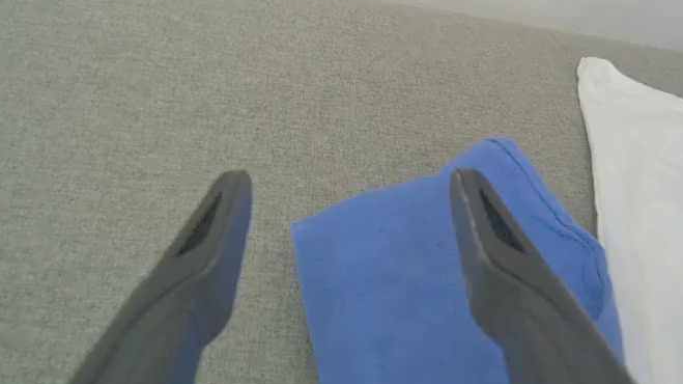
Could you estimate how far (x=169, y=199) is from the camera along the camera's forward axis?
0.23 meters

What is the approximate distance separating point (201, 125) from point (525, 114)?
19.2 centimetres

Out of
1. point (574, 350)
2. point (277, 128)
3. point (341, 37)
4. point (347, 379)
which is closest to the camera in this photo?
point (574, 350)

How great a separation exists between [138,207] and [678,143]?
1.015ft

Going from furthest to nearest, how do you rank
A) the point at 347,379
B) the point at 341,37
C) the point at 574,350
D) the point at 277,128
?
the point at 341,37 → the point at 277,128 → the point at 347,379 → the point at 574,350

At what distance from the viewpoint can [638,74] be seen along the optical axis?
0.36 m

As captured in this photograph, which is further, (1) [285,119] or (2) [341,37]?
(2) [341,37]

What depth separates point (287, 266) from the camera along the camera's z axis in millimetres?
223

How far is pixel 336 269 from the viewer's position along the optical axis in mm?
218

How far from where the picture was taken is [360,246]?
0.22m

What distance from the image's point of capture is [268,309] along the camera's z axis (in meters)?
0.21

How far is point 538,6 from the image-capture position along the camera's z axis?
51.8cm

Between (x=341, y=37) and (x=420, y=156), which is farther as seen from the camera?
(x=341, y=37)

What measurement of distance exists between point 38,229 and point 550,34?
0.36m

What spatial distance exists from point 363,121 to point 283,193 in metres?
0.07

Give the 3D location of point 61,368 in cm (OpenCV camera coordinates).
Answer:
(-9.7, 6.1, 18.7)

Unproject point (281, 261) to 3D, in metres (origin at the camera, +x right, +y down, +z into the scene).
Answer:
(-0.026, 0.029, 0.224)

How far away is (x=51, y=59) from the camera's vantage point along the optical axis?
0.932 feet

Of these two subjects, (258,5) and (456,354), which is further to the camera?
(258,5)

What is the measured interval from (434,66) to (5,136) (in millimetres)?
241

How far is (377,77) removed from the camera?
31.0 centimetres

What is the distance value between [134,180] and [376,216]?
112 mm

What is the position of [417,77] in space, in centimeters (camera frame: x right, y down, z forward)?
(4.8, -7.3, 31.6)
